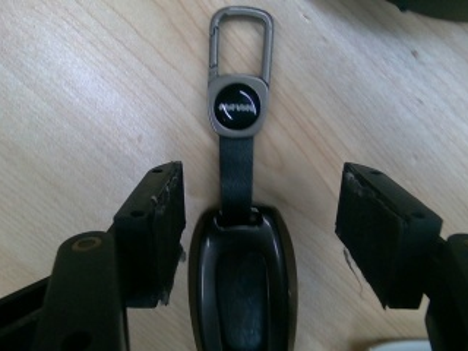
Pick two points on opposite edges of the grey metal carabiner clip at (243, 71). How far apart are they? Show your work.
Real size ≈ 2.1 cm
Edge pixels: (210, 70), (270, 72)
Size in the image = √((270 - 210)² + (72 - 70)²) = 60 px
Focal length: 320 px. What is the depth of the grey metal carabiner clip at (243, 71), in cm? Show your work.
Distance = focal length · real size / size in the image = 320 · 2.1 / 60 = 11.2 cm
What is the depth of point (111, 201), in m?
0.126
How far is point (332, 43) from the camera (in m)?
0.111
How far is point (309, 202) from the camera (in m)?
0.126
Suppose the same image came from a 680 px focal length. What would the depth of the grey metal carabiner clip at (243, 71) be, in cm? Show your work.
Distance = focal length · real size / size in the image = 680 · 2.1 / 60 = 23.8 cm
